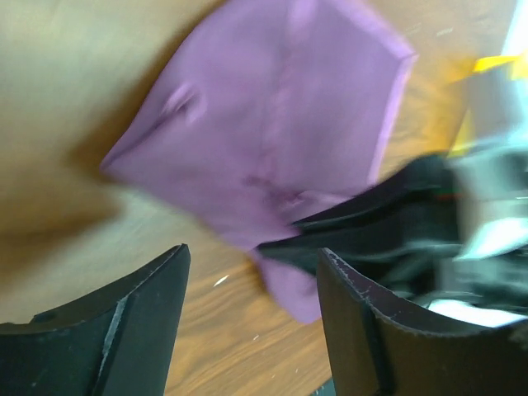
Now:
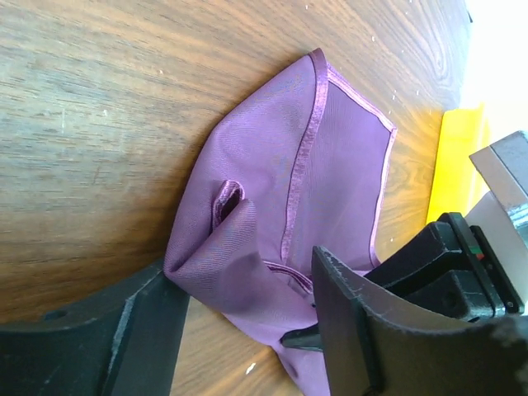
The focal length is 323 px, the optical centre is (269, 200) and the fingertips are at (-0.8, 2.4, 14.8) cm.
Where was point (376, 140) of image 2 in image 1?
[381, 70]
